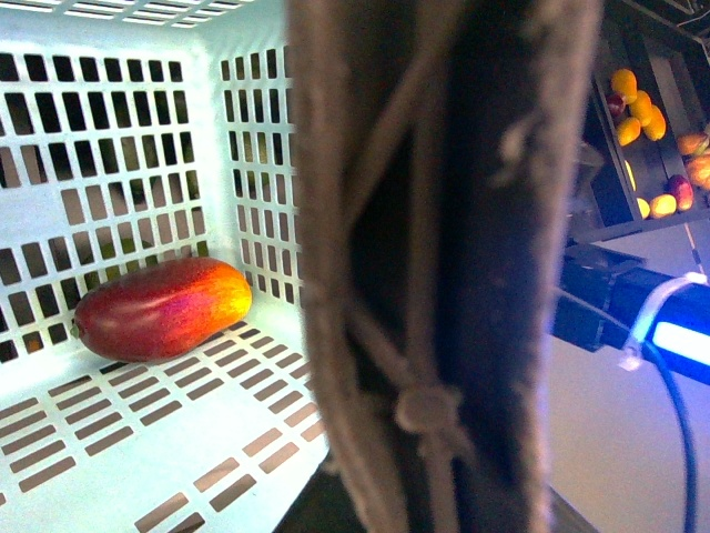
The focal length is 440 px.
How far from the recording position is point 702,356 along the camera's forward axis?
258 millimetres

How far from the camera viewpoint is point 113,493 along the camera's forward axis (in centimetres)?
21.4

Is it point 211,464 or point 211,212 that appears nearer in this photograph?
point 211,464

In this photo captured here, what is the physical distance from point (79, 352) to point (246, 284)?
0.117m

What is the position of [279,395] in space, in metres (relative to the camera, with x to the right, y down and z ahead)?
(-0.047, 0.076, 0.274)

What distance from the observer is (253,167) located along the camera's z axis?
0.302 meters

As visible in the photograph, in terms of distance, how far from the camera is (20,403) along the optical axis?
0.265 m

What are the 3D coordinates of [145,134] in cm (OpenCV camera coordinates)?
(-13.8, -9.1, 29.1)

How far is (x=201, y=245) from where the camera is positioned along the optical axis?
0.340 meters

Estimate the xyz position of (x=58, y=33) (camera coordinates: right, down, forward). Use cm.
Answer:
(-16.5, -13.2, 24.4)

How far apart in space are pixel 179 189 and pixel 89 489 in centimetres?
19.4

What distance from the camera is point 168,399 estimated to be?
268 mm

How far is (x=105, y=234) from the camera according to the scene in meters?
0.287

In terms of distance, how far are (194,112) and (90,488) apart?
238mm

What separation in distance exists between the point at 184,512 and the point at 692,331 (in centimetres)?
29.4

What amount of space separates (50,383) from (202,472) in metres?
0.128

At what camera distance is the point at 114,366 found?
0.293 meters

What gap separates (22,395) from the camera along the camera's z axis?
0.268 meters

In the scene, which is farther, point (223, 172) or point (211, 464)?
point (223, 172)

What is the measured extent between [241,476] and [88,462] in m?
0.081
